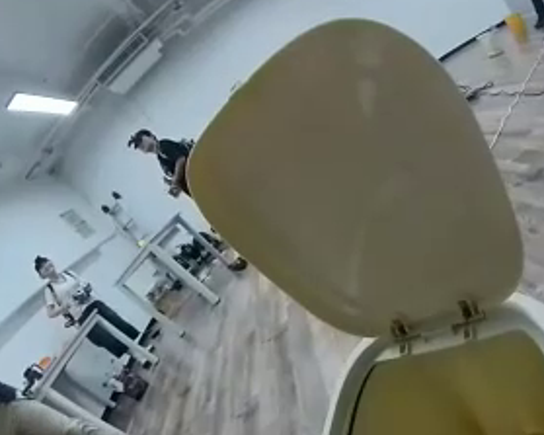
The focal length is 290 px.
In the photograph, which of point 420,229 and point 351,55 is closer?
point 351,55

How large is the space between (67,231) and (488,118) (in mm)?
5468

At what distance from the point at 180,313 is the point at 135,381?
126.8 cm

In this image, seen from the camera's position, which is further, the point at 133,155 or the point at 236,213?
the point at 133,155

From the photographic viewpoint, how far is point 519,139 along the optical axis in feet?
3.58

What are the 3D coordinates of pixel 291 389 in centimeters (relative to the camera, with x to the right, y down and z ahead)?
(5.2, 61.3, 93.9)

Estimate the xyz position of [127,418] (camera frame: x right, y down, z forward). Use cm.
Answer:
(-141.1, 169.0, 219.7)

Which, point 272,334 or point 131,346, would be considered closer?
point 272,334

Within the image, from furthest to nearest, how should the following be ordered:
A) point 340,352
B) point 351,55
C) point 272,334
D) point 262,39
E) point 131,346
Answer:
point 262,39 > point 131,346 > point 272,334 > point 340,352 > point 351,55

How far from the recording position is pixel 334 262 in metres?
0.23

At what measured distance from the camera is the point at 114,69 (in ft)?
14.38

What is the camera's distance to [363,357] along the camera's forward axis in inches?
10.22

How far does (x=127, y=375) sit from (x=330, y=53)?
2.92 m

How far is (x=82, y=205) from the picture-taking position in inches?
205.82

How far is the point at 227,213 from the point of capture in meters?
0.22

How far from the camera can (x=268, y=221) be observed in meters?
0.22

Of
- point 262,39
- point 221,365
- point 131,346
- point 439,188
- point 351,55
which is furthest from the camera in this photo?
point 262,39

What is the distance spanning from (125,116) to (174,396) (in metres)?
4.88

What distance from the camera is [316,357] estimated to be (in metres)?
0.98

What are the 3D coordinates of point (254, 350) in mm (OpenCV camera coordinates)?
(-108, 656, 1389)

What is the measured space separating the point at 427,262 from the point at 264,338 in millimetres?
1354

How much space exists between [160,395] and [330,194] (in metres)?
2.41

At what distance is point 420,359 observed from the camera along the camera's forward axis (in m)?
0.23
